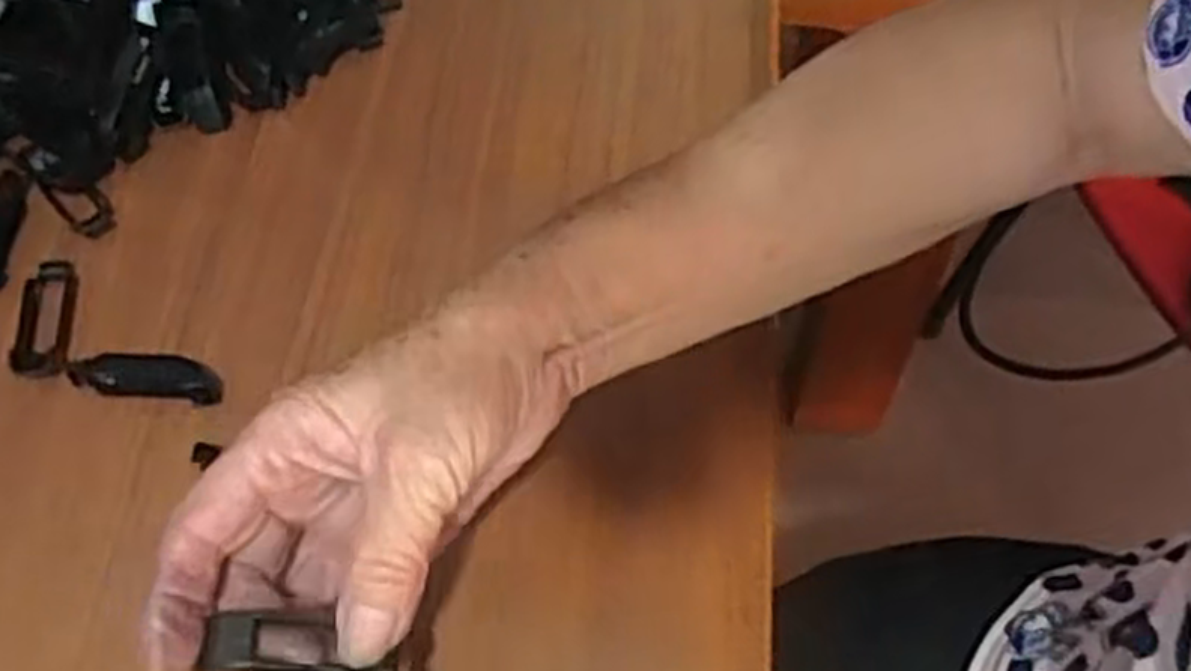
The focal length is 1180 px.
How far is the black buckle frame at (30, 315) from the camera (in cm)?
46.5
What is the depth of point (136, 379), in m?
0.447
